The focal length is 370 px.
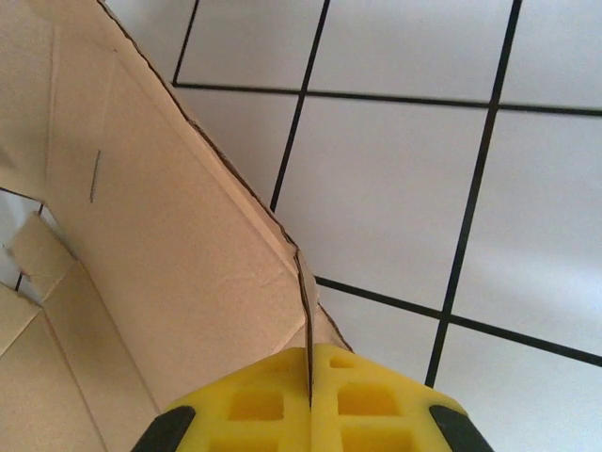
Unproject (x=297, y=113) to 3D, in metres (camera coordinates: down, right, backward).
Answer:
(-0.066, -0.002, -0.212)

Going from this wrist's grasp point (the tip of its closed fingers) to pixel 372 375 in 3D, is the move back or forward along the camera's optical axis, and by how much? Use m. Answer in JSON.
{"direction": "back", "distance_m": 0.020}

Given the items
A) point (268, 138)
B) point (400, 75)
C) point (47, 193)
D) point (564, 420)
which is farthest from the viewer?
point (47, 193)

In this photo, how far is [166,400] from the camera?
0.723 feet

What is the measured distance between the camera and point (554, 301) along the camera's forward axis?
152 millimetres

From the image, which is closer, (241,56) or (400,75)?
(400,75)

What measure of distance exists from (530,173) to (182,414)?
0.548 feet

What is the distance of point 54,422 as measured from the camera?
0.809 ft

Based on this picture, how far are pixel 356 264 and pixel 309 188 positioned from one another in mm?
48

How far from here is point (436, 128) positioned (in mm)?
181

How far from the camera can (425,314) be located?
0.558 ft

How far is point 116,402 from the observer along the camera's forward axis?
0.765 feet

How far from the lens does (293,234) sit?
20.2 centimetres

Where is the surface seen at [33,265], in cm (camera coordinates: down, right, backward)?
(2.6, -20.1, -27.7)

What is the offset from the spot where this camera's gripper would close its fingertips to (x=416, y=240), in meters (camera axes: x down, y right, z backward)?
(-0.029, 0.053, -0.084)

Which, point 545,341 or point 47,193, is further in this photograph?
point 47,193

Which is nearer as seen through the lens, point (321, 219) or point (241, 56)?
point (321, 219)

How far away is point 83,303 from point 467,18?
11.51 inches

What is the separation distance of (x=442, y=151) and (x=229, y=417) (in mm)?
156

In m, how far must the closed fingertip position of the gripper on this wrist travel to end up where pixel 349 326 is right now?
0.093

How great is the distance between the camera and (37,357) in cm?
26.2

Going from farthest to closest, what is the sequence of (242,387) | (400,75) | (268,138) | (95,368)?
1. (95,368)
2. (268,138)
3. (400,75)
4. (242,387)

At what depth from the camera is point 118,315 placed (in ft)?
0.808

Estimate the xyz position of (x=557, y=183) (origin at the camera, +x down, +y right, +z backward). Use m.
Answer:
(-0.020, 0.110, -0.158)

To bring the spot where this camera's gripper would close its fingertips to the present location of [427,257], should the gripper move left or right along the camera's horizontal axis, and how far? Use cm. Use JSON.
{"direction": "right", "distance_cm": 5.7}

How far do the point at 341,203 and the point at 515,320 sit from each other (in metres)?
0.095

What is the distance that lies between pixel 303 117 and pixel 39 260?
0.226 meters
